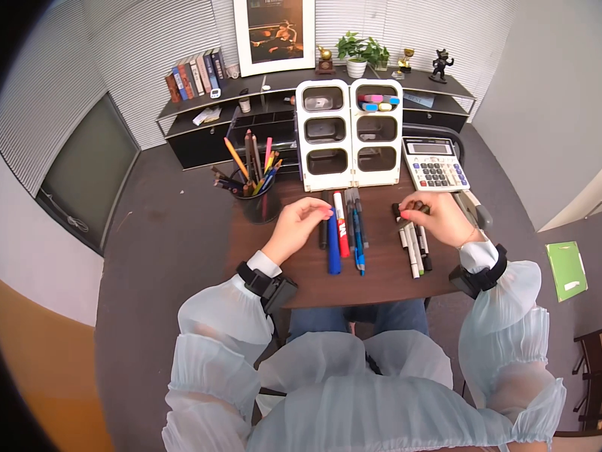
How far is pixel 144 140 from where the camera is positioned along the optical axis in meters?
1.687

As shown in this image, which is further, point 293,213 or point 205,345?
point 293,213

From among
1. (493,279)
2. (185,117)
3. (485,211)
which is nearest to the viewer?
(493,279)

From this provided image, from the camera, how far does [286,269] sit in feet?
1.416

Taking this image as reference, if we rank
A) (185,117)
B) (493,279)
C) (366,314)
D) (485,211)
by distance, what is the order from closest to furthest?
(493,279), (485,211), (366,314), (185,117)

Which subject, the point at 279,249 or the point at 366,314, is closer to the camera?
the point at 279,249

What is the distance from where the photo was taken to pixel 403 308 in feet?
1.862

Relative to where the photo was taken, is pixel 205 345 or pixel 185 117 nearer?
pixel 205 345

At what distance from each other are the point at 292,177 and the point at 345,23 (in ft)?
4.300

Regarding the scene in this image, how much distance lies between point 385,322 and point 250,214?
0.462 meters

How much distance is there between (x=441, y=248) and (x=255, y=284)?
1.181 ft

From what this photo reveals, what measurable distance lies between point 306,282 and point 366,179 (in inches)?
9.88

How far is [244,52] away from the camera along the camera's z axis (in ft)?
3.702

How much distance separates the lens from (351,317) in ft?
2.624

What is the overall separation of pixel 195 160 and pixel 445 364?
175.4 cm

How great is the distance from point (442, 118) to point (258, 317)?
62.06 inches

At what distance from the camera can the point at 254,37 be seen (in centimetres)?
106.5

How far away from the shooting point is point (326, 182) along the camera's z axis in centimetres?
48.1

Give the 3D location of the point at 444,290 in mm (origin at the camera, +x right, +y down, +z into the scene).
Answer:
(270, 126, 366)

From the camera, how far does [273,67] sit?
3.988 ft

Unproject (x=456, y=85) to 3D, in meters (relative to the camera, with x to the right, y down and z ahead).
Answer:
(1.015, -0.961, 1.080)

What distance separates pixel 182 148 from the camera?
1454mm

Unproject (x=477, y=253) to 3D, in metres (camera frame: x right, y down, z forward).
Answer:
(0.239, 0.040, 0.246)
